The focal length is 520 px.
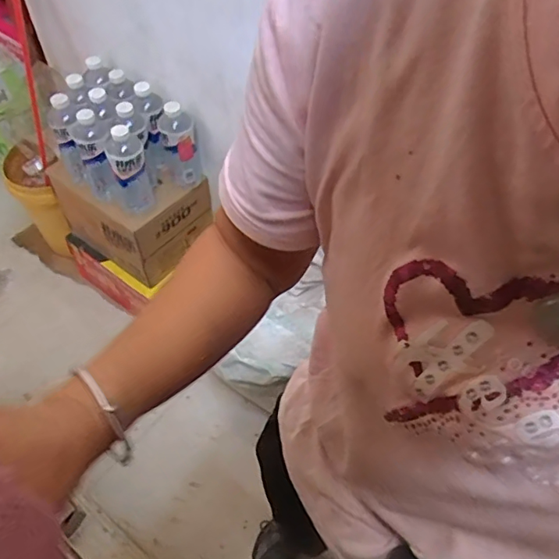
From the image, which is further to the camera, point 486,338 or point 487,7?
point 486,338

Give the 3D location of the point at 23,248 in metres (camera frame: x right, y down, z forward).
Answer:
(-0.917, -0.111, 1.849)

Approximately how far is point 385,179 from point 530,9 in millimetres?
85

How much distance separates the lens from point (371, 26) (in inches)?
8.72

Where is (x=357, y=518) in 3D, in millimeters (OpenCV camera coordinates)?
(64, 197, 424)

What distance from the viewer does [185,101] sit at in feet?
4.070

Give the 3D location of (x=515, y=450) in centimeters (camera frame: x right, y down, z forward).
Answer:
(10.6, 7.7, 23.0)

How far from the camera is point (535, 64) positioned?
0.180 meters

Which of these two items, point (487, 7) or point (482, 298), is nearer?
point (487, 7)

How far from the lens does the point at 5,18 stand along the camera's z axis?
1.688m

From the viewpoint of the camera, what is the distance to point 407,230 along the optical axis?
23.7cm

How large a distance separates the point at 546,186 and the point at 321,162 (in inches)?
4.38

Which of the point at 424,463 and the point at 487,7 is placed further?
the point at 424,463

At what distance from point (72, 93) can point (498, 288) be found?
1291 mm

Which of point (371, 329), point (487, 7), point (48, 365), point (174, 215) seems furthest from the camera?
point (48, 365)

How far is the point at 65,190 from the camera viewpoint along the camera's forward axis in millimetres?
1486

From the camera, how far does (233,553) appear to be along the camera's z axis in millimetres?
1305

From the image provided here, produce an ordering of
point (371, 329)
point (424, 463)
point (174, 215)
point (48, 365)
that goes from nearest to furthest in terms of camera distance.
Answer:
point (371, 329)
point (424, 463)
point (174, 215)
point (48, 365)

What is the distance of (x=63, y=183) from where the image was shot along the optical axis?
4.805ft

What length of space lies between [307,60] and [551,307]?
0.509ft

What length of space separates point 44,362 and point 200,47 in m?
1.056

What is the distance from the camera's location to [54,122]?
1244 mm

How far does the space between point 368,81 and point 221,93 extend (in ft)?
3.260
